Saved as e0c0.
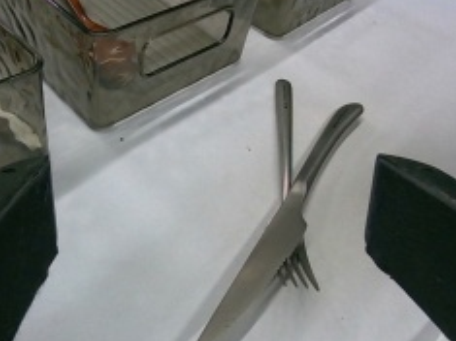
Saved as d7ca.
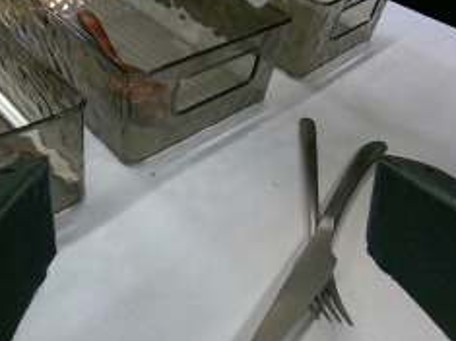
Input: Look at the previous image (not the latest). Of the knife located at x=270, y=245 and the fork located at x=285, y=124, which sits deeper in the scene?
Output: fork
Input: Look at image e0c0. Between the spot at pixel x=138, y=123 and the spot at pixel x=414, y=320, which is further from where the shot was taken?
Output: spot at pixel x=138, y=123
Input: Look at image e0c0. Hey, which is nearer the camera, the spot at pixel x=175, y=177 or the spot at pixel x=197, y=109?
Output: spot at pixel x=175, y=177
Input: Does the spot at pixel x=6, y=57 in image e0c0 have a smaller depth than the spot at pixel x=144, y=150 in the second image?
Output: Yes.
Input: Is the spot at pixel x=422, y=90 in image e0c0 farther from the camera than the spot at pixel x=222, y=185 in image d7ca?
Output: Yes.
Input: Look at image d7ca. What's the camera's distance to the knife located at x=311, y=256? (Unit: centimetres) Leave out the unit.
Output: 25.4
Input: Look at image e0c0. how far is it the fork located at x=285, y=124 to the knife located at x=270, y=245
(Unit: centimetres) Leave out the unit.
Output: 10.8
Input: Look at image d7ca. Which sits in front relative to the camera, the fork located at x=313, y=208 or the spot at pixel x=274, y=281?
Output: spot at pixel x=274, y=281
